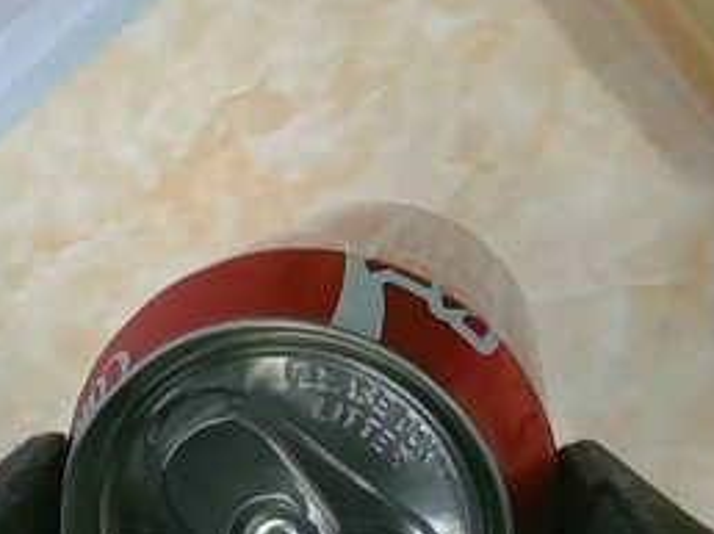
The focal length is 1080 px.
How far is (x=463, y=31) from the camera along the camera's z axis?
0.465 meters

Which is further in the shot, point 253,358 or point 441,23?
point 441,23

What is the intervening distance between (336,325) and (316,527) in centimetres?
2.3

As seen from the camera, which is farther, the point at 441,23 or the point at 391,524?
the point at 441,23

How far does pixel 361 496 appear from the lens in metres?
0.119

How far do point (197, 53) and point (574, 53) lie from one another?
173 mm

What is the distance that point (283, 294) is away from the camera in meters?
0.123

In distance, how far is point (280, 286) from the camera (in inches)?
4.88

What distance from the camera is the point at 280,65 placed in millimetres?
491

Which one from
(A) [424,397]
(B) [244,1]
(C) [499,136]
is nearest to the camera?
(A) [424,397]

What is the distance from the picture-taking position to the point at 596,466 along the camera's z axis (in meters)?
0.132

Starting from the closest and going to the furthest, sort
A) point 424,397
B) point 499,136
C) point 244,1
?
point 424,397, point 499,136, point 244,1

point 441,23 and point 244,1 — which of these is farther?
point 244,1

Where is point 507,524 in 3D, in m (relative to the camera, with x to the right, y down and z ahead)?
(0.016, 0.028, 0.118)

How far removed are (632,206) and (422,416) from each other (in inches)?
13.05

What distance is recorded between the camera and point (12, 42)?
0.543m

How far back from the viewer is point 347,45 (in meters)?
0.482

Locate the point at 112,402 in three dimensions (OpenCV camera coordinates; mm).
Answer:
(-28, 16, 122)

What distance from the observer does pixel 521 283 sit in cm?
43.9

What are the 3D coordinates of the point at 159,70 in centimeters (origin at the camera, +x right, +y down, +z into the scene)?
(-9.4, -9.2, 51.3)

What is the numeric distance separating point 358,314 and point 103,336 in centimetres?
39.9
